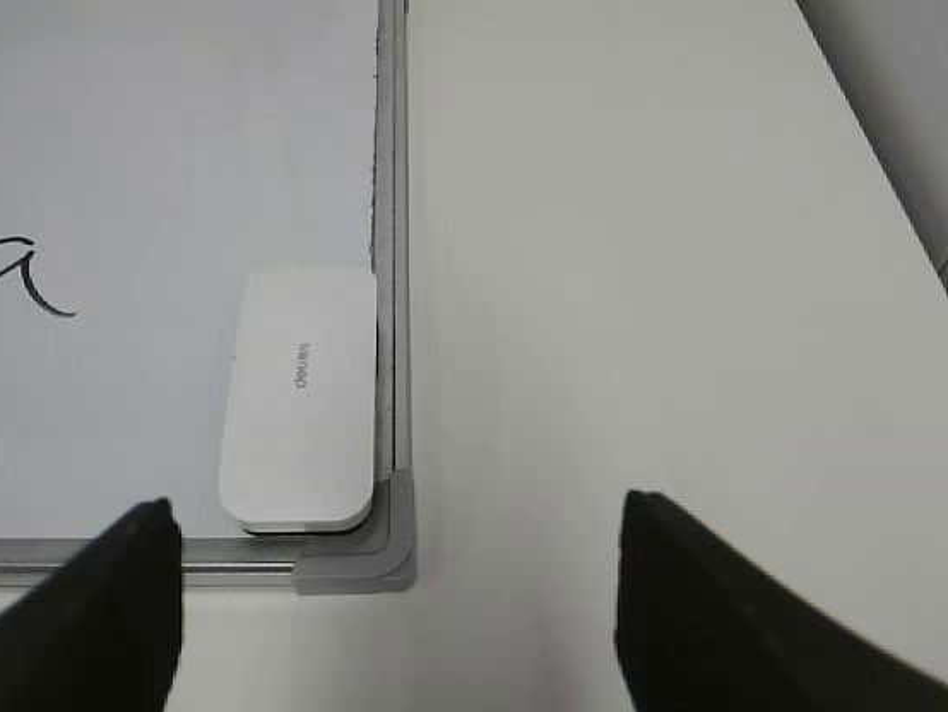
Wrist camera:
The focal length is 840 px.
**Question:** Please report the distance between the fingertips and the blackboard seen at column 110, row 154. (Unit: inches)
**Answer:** 16.0 inches

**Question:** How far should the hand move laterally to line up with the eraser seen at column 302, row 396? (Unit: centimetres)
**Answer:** Left by 3.5 centimetres

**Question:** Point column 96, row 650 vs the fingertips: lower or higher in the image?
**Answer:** Lower

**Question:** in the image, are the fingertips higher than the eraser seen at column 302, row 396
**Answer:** No

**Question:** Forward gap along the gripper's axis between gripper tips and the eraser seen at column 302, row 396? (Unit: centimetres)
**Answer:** 21.4 centimetres

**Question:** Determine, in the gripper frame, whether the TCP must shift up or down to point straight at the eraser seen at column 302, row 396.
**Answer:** Down

